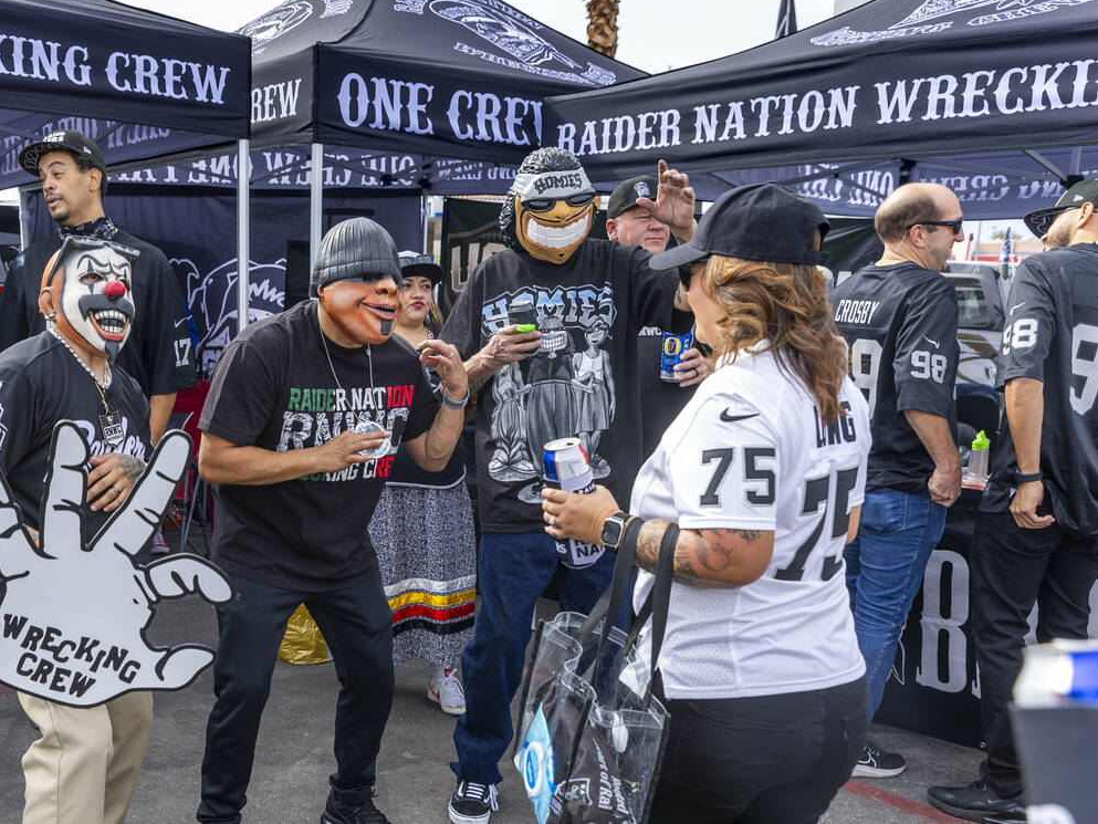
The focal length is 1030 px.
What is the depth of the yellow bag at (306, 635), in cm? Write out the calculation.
Edge pixels: (304, 604), (304, 665)
Actual size ~ 28.0 cm
Size in the image = 665 - 604 = 61 px
Depth = focal length * actual size / size in the image = 1030 * 28.0 / 61 = 472.8 cm
